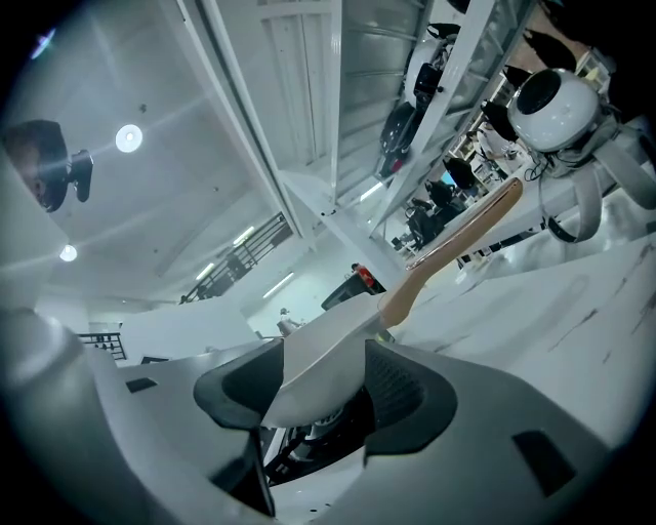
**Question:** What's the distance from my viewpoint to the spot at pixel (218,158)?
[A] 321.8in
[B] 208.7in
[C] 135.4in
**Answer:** [C] 135.4in

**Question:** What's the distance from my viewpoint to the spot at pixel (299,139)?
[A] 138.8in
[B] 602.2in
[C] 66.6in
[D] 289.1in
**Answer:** [C] 66.6in

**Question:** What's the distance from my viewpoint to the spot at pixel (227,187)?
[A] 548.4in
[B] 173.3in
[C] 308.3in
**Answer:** [B] 173.3in

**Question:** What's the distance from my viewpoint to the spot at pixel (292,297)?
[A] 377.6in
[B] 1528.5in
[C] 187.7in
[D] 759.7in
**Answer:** [C] 187.7in

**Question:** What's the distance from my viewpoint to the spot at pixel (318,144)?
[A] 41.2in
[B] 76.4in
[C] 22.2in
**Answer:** [B] 76.4in

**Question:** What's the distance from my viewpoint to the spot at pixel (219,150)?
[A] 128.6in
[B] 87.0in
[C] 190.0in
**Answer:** [A] 128.6in

